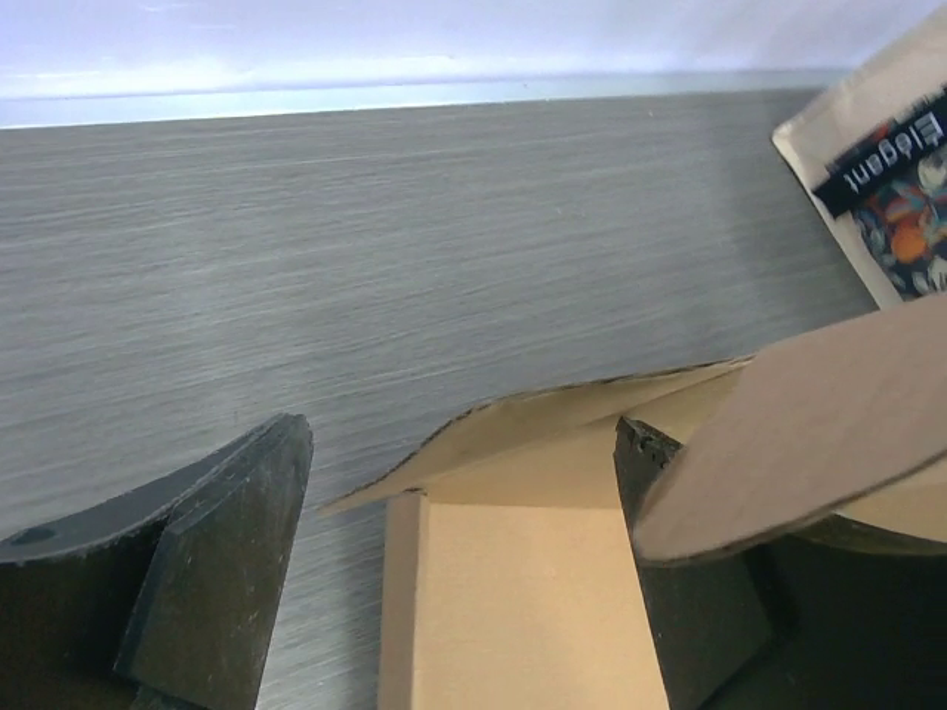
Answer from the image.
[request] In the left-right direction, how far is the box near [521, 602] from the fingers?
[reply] Right by 3.1 cm.
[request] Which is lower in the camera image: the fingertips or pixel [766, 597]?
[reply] Pixel [766, 597].
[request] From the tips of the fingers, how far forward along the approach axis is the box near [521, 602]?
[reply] About 2.7 cm.
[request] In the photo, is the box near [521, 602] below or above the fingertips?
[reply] Below.
